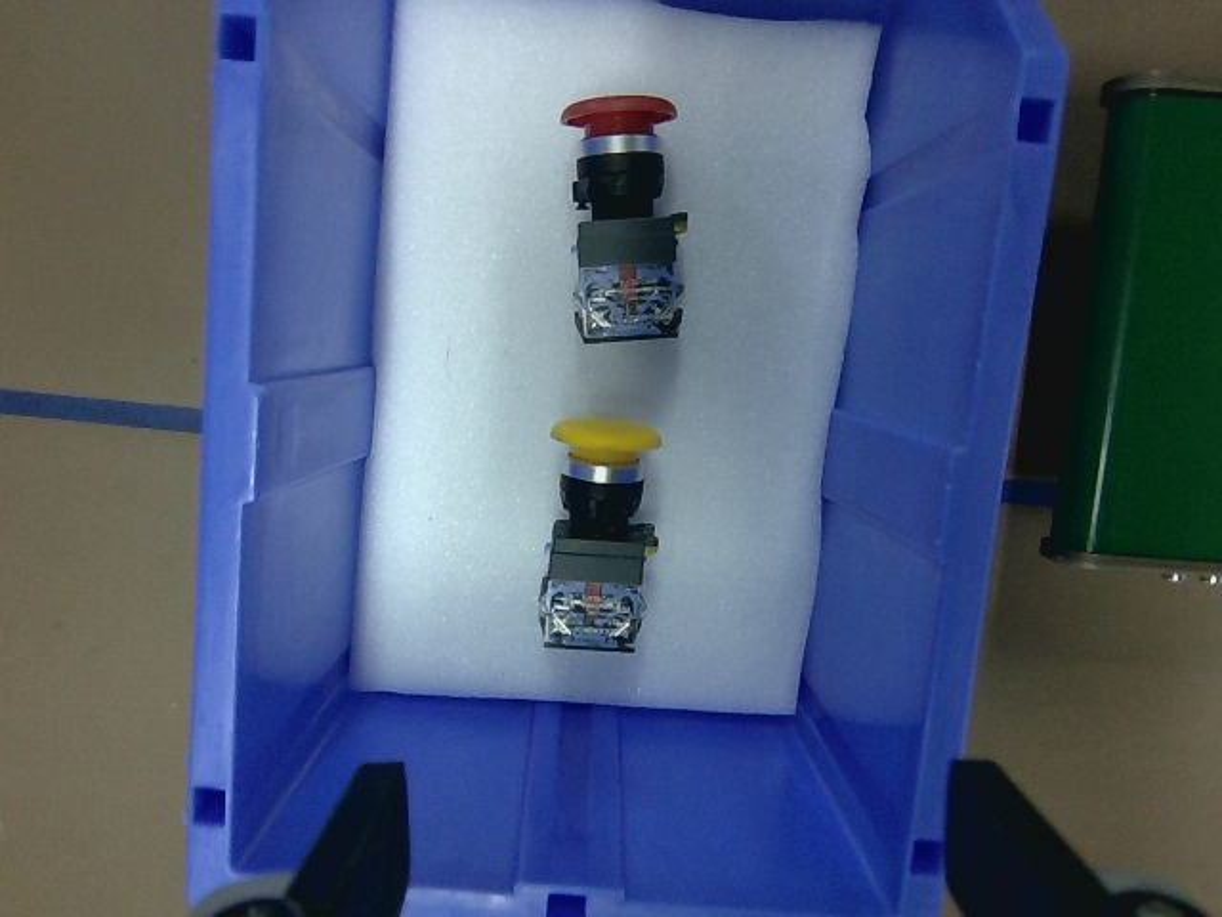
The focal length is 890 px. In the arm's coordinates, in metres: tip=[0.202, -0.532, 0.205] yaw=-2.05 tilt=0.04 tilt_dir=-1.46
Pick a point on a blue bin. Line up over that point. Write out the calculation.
Blue bin: at (287, 575)
Where the gripper would land: (641, 590)
Error right in the image ≈ -0.106 m
Error up in the image ≈ 0.017 m
Image right, in the arm's axes = (cos(yaw), sin(yaw)) = (cos(-2.05), sin(-2.05)) = (-0.461, -0.887)
Image up, in the arm's axes = (-sin(yaw), cos(yaw)) = (0.887, -0.461)
Move = error right × image right + error up × image up = -0.106 × (-0.461, -0.887) + 0.017 × (0.887, -0.461) = (0.064, 0.086) m
New position = tip + move = (0.202, -0.532) + (0.064, 0.086) = (0.266, -0.446) m
Distance to move = √(0.064² + 0.086²) = 0.107 m
Lined up already (within 0.02 m)? 0.107 ≥ 0.02, so no
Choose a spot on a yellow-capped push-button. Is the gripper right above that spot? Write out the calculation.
Yellow-capped push-button: at (602, 541)
Where the gripper would land: (641, 590)
Error right in the image ≈ -0.013 m
Error up in the image ≈ 0.017 m
Image right, in the arm's axes = (cos(yaw), sin(yaw)) = (cos(-2.05), sin(-2.05)) = (-0.461, -0.887)
Image up, in the arm's axes = (-sin(yaw), cos(yaw)) = (0.887, -0.461)
Move = error right × image right + error up × image up = -0.013 × (-0.461, -0.887) + 0.017 × (0.887, -0.461) = (0.021, 0.004) m
New position = tip + move = (0.202, -0.532) + (0.021, 0.004) = (0.223, -0.528) m
Distance to move = √(0.021² + 0.004²) = 0.021 m
Lined up (within 0.02 m)? 0.021 ≥ 0.02, so no
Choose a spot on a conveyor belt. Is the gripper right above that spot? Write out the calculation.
Conveyor belt: at (1146, 289)
Where the gripper would land: (641, 590)
Error right in the image ≈ 0.165 m
Error up in the image ≈ 0.098 m
Image right, in the arm's axes = (cos(yaw), sin(yaw)) = (cos(-2.05), sin(-2.05)) = (-0.461, -0.887)
Image up, in the arm's axes = (-sin(yaw), cos(yaw)) = (0.887, -0.461)
Move = error right × image right + error up × image up = 0.165 × (-0.461, -0.887) + 0.098 × (0.887, -0.461) = (0.011, -0.192) m
New position = tip + move = (0.202, -0.532) + (0.011, -0.192) = (0.213, -0.724) m
Distance to move = √(0.011² + (-0.192)²) = 0.192 m
Lined up (within 0.02 m)? 0.192 ≥ 0.02, so no
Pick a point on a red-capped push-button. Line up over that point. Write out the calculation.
Red-capped push-button: at (623, 214)
Where the gripper would land: (641, 590)
Error right in the image ≈ -0.004 m
Error up in the image ≈ 0.127 m
Image right, in the arm's axes = (cos(yaw), sin(yaw)) = (cos(-2.05), sin(-2.05)) = (-0.461, -0.887)
Image up, in the arm's axes = (-sin(yaw), cos(yaw)) = (0.887, -0.461)
Move = error right × image right + error up × image up = -0.004 × (-0.461, -0.887) + 0.127 × (0.887, -0.461) = (0.114, -0.055) m
New position = tip + move = (0.202, -0.532) + (0.114, -0.055) = (0.316, -0.587) m
Distance to move = √(0.114² + (-0.055)²) = 0.127 m
Lined up already (within 0.02 m)? 0.127 ≥ 0.02, so no
